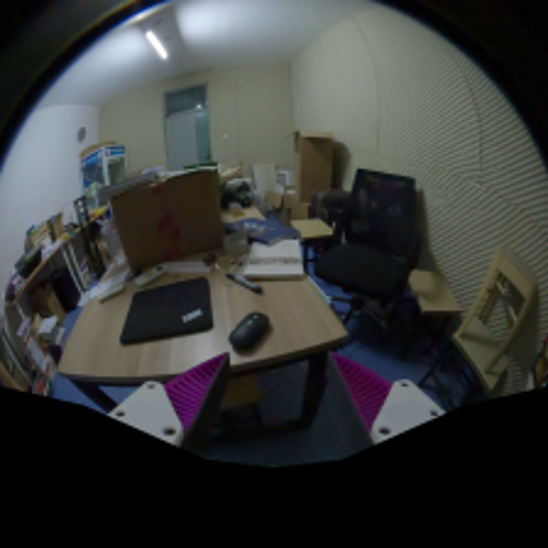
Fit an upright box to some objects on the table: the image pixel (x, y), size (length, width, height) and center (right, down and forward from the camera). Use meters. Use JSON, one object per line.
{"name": "black computer mouse", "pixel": [250, 329], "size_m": [0.090, 0.047, 0.034], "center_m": [-0.048, 0.121, 0.426]}

